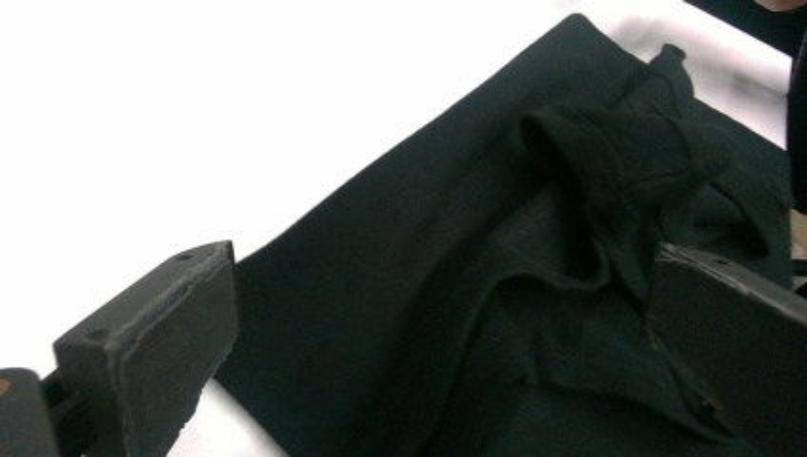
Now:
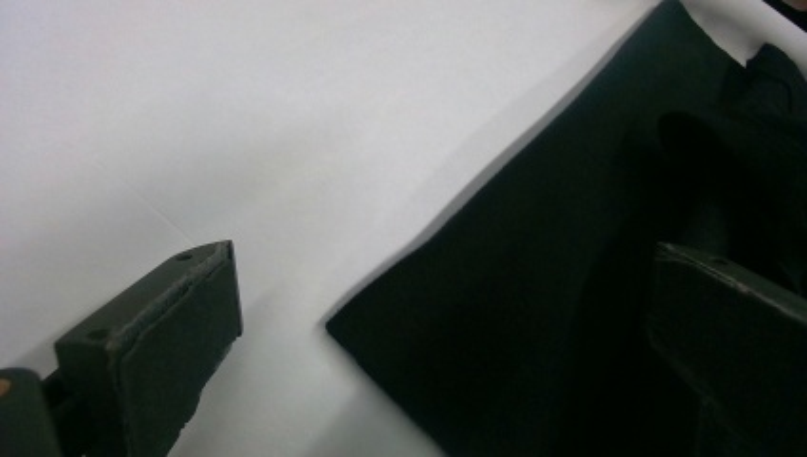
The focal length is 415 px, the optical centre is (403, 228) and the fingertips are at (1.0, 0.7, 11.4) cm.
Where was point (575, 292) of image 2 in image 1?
[416, 281]
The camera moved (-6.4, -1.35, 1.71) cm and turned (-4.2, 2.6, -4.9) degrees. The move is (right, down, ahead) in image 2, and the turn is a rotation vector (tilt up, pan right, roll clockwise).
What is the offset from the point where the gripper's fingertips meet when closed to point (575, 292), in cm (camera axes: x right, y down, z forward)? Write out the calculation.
In image 1: (416, 281)
Lens distortion: small
With the camera's turn undone = (416, 281) rotated by (4.2, -2.6, 4.9) degrees = (394, 250)
Shift in x = 394 - 575 = -181 px
Pixels from centre = 394 - 403 = -9 px
Depth = (focal length · move right - pixels from centre · move ahead) / shift = (415 · (-6.4) - (-9) · 1.71) / (-181) = (-2656 - (-15.39)) / (-181) = -2640.61 / (-181) = 14.6 cm
Right of the camera = (x - centre x) · depth / focal length = (575 - 403) · 14.6 / 415 = 6.1 cm
Down from the camera = (y - centre y) · depth / focal length = (292 - 228) · 14.6 / 415 = 2.3 cm
Offset = (right, down, depth) - fingertips = (6.1, 2.3, 14.6) - (1.0, 0.7, 11.4) = (5.1, 1.6, 3.2) cm
Between the fingers? no
